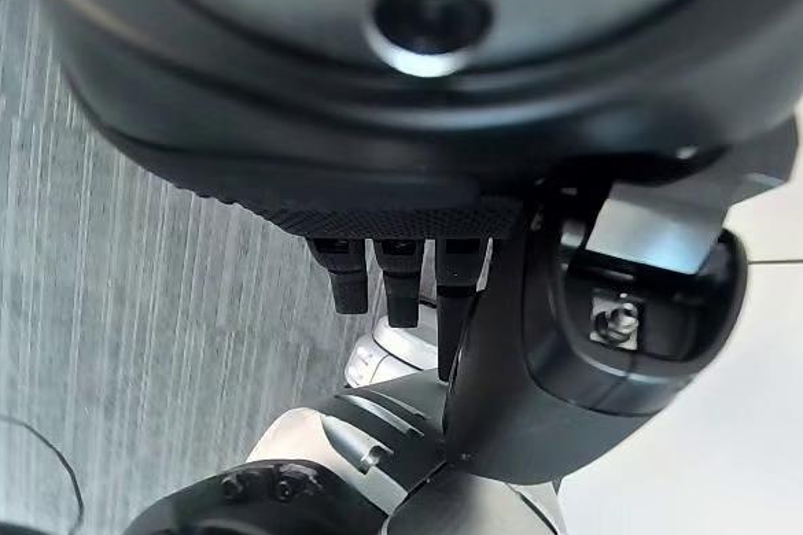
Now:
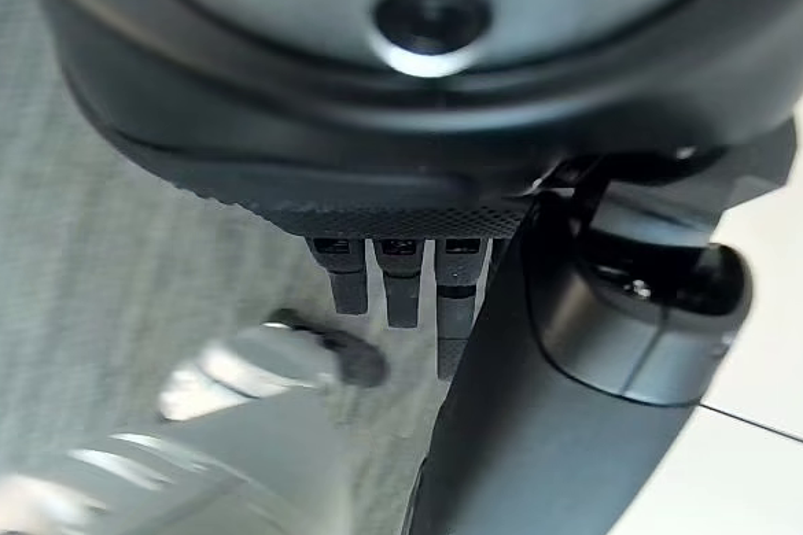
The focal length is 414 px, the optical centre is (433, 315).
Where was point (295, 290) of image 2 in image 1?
hidden
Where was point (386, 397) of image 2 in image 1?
hidden
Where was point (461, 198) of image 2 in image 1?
on the gripper
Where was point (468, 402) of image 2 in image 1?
on the gripper
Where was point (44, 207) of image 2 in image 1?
[156, 190]
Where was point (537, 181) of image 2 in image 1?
on the gripper
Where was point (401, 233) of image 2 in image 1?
on the gripper
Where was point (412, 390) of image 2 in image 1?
hidden
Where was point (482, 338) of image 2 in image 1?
on the gripper
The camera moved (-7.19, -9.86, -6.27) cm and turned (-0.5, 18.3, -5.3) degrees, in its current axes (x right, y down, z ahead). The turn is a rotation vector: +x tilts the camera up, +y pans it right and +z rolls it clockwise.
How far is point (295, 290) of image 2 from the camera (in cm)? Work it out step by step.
Same point in image 1: hidden, so can't triangulate
Depth by eye ≈ 59.4 cm
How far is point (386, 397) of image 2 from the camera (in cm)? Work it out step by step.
Same point in image 1: hidden, so can't triangulate
Depth by eye ≈ 66.4 cm
